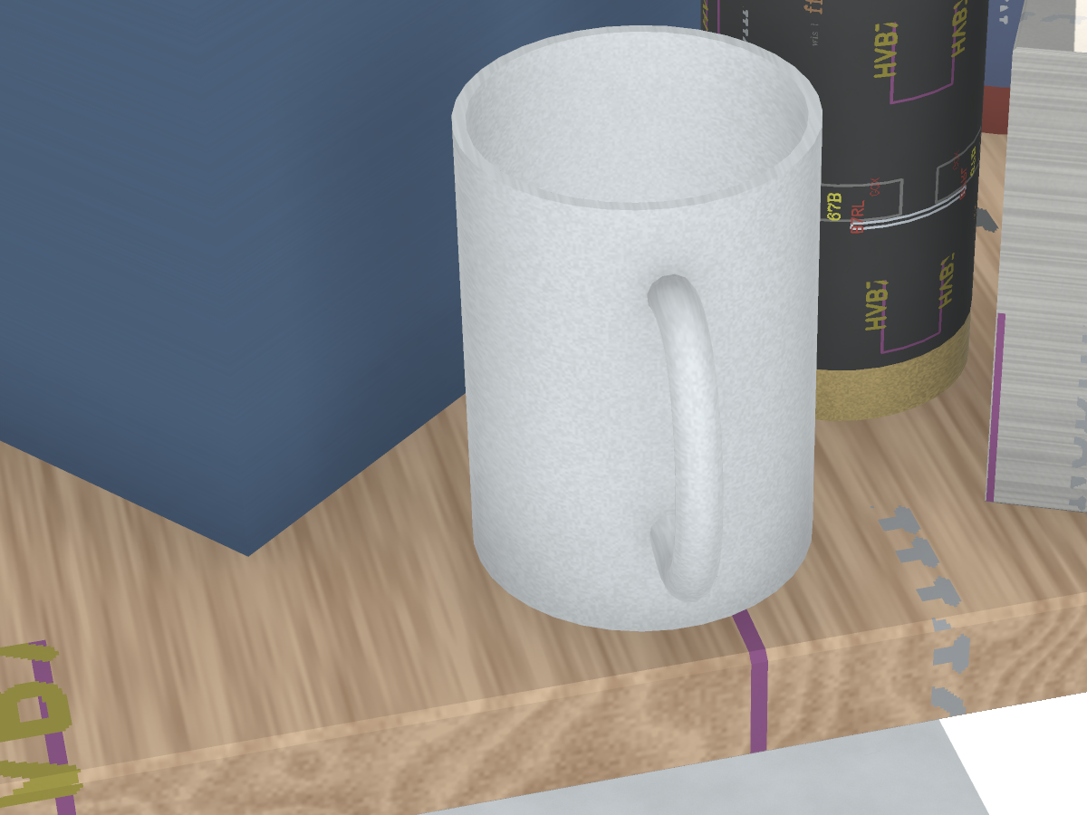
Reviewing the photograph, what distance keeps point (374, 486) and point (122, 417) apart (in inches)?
2.46

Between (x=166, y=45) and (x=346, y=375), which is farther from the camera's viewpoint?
(x=346, y=375)

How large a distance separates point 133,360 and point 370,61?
88mm

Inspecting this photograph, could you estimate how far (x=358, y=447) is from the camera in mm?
773

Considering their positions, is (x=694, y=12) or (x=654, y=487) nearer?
(x=654, y=487)

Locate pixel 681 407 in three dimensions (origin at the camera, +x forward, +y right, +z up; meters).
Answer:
(0.653, 0.028, 0.000)

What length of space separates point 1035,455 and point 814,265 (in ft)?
0.272

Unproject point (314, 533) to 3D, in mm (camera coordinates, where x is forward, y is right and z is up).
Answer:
(758, -54, -30)

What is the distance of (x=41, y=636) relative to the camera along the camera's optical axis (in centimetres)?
72.9

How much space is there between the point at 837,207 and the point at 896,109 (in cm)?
2.8

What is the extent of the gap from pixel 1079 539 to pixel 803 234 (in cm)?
11.3

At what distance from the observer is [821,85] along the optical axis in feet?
2.416

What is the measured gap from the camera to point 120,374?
29.44 inches

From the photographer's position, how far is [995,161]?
2.913 ft

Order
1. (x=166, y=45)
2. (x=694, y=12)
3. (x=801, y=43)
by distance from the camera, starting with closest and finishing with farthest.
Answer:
(x=166, y=45), (x=801, y=43), (x=694, y=12)

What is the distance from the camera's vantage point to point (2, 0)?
2.321 feet

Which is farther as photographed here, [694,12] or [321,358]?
[694,12]

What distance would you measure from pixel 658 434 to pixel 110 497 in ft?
0.494

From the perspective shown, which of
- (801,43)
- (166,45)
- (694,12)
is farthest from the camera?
(694,12)

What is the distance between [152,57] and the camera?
68.5 centimetres

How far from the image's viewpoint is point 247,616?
2.404 ft

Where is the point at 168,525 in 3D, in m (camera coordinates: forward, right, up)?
(0.762, -0.088, -0.028)

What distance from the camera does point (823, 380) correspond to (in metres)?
0.783
